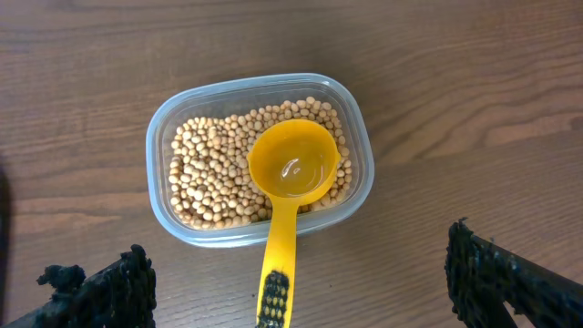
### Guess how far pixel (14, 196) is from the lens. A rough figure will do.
0.26 m

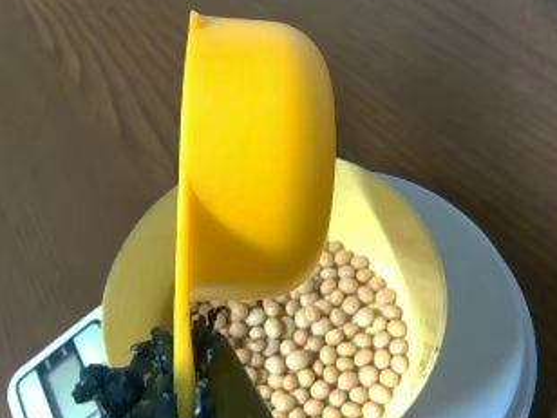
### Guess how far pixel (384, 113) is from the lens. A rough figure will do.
0.35 m

